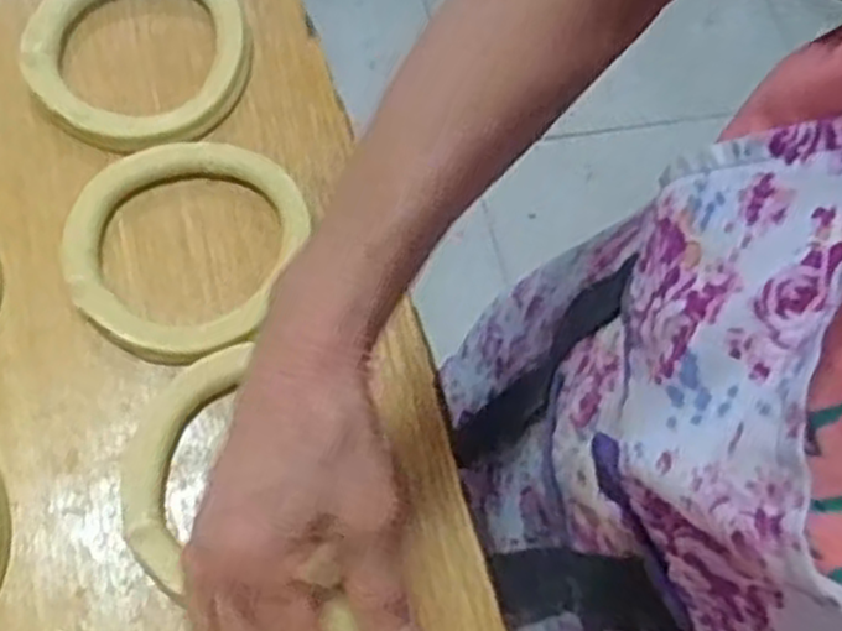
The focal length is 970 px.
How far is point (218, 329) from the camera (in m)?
0.572
